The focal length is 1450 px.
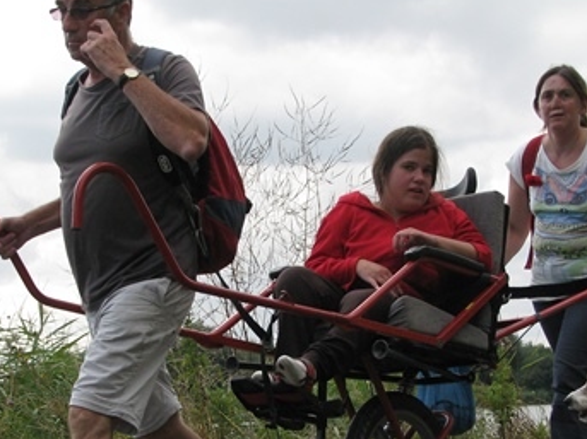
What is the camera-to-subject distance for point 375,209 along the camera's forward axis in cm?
627

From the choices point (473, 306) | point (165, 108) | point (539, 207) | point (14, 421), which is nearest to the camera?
point (165, 108)

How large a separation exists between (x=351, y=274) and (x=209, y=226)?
90 cm

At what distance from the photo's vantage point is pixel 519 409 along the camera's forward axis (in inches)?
391

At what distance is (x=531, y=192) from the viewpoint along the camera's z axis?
7222mm

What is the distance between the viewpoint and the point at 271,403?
5508mm

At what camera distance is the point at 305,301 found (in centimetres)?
583

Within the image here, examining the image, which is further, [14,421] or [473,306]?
[14,421]

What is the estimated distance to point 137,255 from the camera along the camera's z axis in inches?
205

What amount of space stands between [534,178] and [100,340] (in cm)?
285

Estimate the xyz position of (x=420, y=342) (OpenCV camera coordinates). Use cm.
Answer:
(51, 49, 577)

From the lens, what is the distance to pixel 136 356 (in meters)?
5.11

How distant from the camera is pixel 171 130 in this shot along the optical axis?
16.3 feet

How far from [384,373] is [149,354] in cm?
145

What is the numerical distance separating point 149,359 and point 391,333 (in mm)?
1005

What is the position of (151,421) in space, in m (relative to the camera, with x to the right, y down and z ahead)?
(-0.53, 0.75, 5.39)

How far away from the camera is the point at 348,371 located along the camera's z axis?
5.86m

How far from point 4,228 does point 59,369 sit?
3915mm

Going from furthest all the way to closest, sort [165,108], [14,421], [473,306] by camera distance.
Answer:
[14,421], [473,306], [165,108]

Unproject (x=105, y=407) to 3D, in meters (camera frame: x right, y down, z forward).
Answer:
(-0.65, 0.65, 4.99)

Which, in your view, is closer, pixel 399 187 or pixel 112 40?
pixel 112 40

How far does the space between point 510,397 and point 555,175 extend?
9.92 feet

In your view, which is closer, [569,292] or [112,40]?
[112,40]
